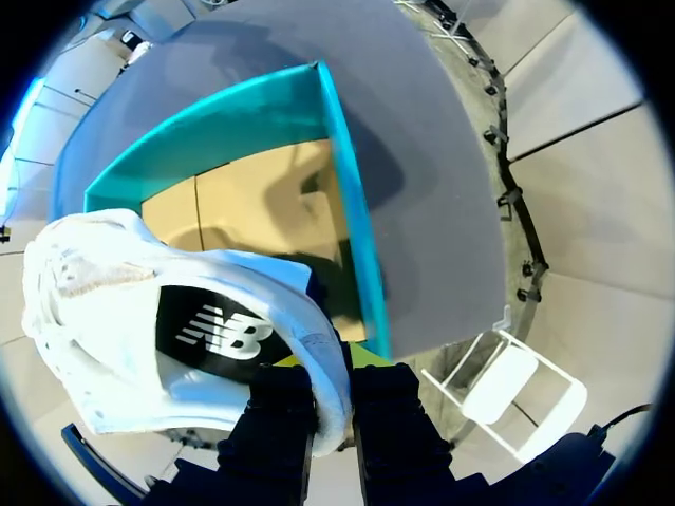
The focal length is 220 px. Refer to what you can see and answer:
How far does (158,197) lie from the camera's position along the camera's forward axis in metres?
0.29

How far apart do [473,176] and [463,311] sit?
20.3 centimetres

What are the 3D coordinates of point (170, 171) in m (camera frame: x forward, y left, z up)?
(0.240, 0.240, 0.119)

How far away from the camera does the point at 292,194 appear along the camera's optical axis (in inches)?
11.05

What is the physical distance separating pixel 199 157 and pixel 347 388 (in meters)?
0.31

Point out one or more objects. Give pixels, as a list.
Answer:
- sneaker (128, 304)

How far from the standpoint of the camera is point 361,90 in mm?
277

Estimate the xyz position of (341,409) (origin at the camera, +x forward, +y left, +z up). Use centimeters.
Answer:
(7.2, -0.2, -6.1)

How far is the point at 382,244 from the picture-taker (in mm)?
286

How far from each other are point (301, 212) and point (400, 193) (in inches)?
5.26

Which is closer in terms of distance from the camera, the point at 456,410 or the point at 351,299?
the point at 351,299

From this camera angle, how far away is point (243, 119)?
0.636 feet

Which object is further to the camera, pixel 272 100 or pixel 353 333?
pixel 353 333

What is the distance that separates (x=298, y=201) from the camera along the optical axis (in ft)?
0.92

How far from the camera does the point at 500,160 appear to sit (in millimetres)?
1017

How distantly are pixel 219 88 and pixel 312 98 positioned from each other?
0.26m

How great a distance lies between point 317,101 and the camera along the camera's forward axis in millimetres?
193

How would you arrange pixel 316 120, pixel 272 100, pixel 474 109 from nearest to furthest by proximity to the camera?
pixel 272 100, pixel 316 120, pixel 474 109
